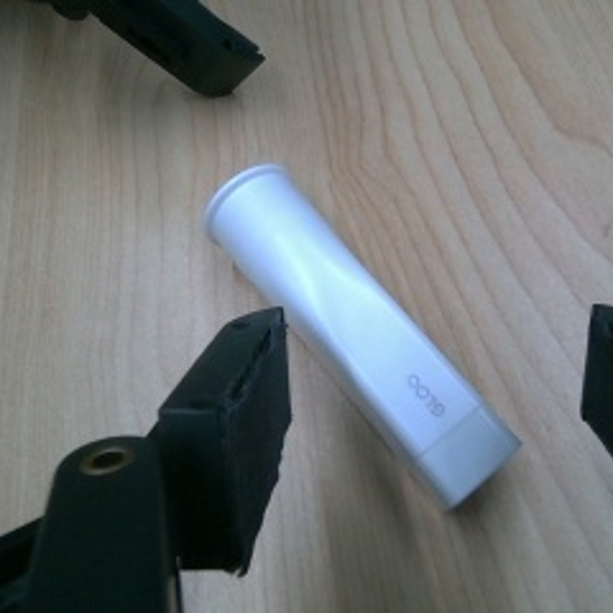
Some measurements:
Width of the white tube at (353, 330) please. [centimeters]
1.9 cm.
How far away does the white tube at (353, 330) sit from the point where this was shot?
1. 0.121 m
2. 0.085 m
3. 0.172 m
1
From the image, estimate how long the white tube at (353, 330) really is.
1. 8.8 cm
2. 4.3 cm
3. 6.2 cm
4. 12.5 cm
1
